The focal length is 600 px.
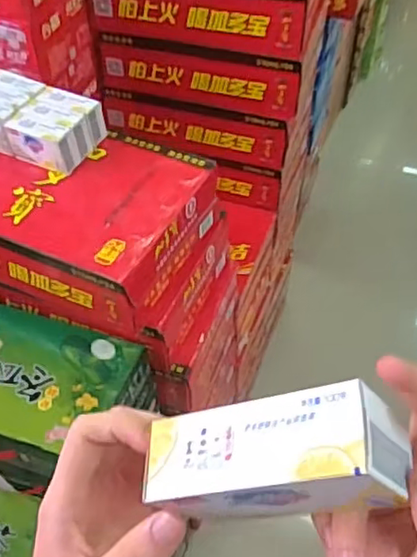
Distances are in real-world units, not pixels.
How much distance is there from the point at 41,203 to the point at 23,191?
1.49 inches

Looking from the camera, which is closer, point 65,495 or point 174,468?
point 174,468

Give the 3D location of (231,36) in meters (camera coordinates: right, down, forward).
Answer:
(0.042, -0.432, 1.138)

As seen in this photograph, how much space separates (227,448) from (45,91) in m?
0.834

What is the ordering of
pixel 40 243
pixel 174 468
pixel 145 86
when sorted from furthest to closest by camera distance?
1. pixel 145 86
2. pixel 40 243
3. pixel 174 468

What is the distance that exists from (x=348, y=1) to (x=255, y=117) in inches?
20.92

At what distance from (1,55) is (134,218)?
0.461 m

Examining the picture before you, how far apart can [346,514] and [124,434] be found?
0.345 ft

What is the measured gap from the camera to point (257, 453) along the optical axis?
0.746 feet

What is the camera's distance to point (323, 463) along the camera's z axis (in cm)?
21.0

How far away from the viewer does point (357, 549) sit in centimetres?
25.0

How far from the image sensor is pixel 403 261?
278.0 centimetres

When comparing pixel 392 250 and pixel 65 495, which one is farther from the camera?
pixel 392 250

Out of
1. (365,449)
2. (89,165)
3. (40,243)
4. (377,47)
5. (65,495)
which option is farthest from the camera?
(377,47)

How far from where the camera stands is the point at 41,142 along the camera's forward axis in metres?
0.881

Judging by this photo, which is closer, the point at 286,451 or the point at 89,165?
the point at 286,451

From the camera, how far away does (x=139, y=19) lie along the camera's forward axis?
3.838 feet

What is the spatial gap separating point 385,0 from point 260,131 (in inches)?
65.77

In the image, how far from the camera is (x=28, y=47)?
3.490 feet

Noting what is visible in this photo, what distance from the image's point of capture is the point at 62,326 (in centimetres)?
94.7

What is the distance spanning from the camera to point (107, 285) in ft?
2.610

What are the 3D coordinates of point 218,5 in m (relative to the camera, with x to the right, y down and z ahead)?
(0.018, -0.472, 1.107)

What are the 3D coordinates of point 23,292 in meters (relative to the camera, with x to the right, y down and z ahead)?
(-0.284, 0.023, 0.929)
